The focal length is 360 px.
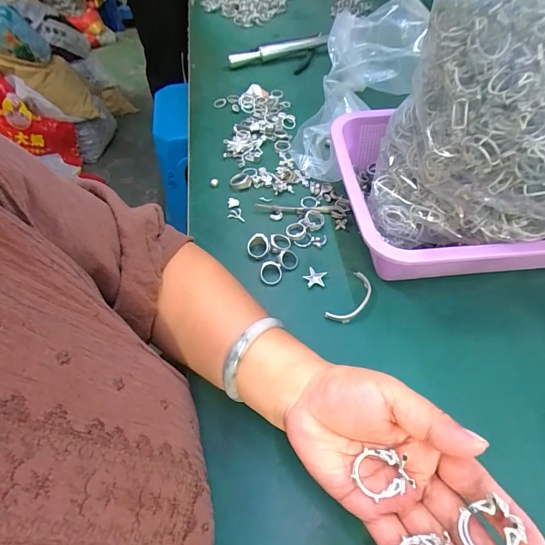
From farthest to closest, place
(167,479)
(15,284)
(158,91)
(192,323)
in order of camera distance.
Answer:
1. (158,91)
2. (192,323)
3. (167,479)
4. (15,284)

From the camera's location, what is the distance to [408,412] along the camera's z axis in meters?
0.198

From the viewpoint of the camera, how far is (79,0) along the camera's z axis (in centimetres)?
191.2

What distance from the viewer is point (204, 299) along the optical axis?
0.934ft

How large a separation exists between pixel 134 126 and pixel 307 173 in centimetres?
155.7

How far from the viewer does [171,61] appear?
99.2cm

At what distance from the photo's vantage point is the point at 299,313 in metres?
0.366

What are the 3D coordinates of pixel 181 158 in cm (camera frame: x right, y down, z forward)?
(-25.3, -32.0, 100.5)

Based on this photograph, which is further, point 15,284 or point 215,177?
point 215,177

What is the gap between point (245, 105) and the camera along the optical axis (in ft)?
1.856

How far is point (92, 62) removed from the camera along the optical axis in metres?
1.576

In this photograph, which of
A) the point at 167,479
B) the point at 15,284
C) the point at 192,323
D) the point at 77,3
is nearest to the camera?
the point at 15,284

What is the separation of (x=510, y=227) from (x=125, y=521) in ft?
1.083

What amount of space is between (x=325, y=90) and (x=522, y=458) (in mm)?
465

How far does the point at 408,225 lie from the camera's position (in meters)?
0.340

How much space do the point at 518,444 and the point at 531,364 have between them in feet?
0.250

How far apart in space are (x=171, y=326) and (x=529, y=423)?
0.308 m

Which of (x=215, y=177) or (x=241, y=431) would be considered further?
(x=215, y=177)

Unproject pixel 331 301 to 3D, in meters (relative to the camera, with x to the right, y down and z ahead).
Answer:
(0.061, 0.030, 0.366)

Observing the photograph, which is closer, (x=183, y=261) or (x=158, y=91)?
(x=183, y=261)

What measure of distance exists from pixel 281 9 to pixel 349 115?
48.2cm

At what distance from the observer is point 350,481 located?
0.689ft

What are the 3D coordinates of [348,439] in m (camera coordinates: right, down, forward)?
(0.046, 0.101, 0.217)
